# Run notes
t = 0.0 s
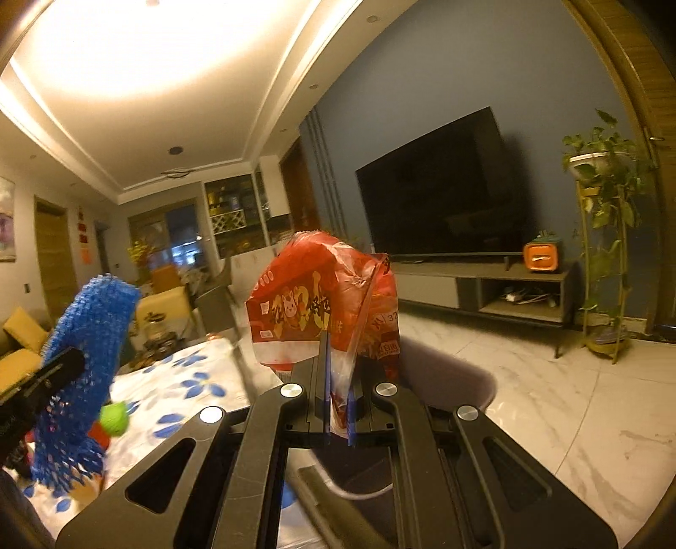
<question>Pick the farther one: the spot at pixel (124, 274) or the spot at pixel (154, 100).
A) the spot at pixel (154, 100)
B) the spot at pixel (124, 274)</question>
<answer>B</answer>
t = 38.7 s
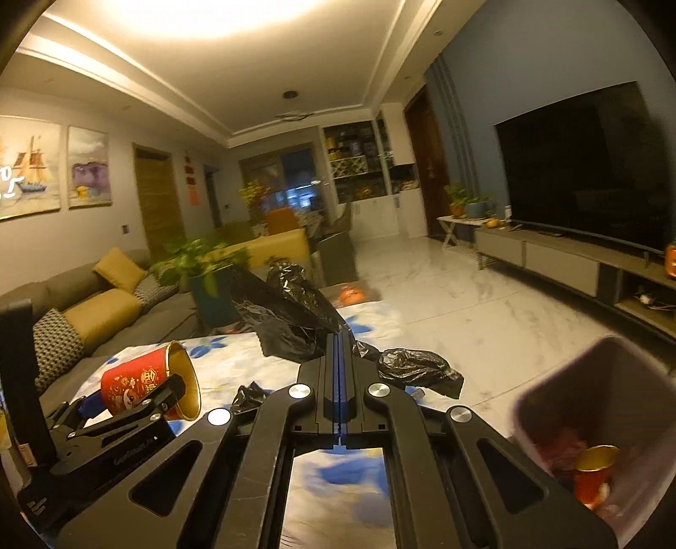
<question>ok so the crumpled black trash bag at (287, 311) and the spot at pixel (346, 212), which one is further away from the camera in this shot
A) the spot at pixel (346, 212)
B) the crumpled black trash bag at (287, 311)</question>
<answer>A</answer>
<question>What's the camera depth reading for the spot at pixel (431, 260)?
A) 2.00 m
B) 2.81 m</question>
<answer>B</answer>
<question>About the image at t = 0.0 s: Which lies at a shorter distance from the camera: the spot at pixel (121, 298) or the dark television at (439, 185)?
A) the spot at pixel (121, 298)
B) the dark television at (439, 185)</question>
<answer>A</answer>
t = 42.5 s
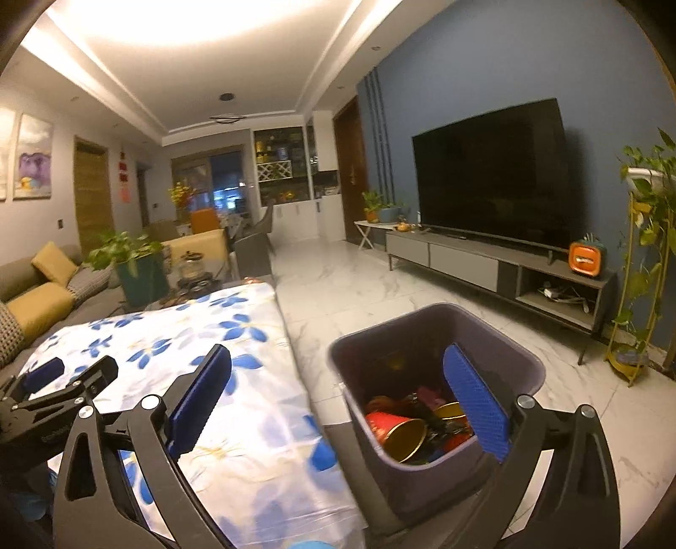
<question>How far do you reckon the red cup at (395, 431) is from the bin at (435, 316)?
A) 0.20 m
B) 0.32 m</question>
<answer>A</answer>
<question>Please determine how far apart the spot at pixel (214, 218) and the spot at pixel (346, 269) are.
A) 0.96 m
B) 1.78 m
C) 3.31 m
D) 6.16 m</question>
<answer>B</answer>
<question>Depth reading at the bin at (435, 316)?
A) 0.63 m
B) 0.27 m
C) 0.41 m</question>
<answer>C</answer>
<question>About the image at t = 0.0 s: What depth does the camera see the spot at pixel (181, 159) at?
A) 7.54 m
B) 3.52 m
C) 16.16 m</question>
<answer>B</answer>
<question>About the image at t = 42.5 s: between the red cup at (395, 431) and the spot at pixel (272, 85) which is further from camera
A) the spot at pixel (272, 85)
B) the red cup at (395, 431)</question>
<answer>A</answer>
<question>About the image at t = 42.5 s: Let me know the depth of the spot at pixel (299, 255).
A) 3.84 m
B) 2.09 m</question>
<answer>A</answer>
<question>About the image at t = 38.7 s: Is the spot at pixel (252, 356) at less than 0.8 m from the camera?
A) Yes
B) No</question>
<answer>A</answer>
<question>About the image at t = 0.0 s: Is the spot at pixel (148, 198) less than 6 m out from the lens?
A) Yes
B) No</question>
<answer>A</answer>
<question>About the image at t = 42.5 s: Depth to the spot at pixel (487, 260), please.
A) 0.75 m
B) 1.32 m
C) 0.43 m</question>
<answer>B</answer>
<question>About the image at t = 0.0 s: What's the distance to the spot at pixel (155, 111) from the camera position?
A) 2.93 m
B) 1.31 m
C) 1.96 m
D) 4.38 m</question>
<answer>C</answer>
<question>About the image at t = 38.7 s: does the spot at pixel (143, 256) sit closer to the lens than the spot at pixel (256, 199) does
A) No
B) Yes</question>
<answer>B</answer>
